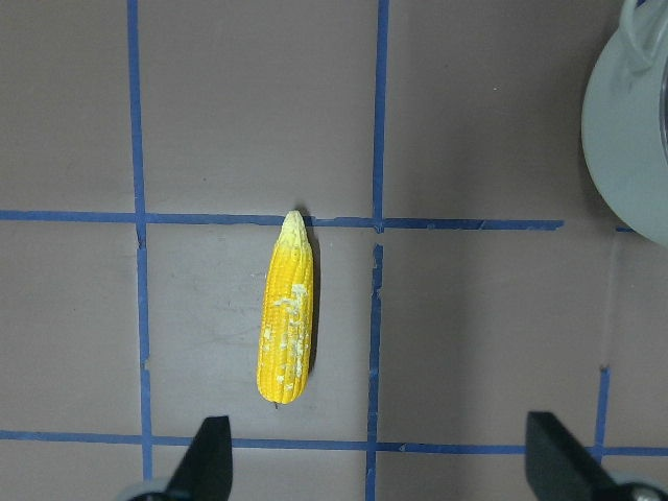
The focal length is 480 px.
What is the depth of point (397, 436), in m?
0.51
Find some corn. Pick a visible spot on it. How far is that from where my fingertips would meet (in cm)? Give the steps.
Where the fingertips would meet: pixel (374, 426), depth: about 16.0 cm
Corn: pixel (284, 352), depth: about 45.3 cm
Forward = object depth - fingertip depth = 45.3 - 16.0 = 29.3 cm
Right of the fingertips: about -6.1 cm
Down from the fingertips: about 3.6 cm
Straight-line distance = sqrt(forward^2 + right^2 + down^2) = sqrt(29.3^2 + (-6.1)^2 + 3.6^2) = 30.1 cm
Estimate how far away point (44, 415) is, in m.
0.52
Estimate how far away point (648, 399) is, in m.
0.50
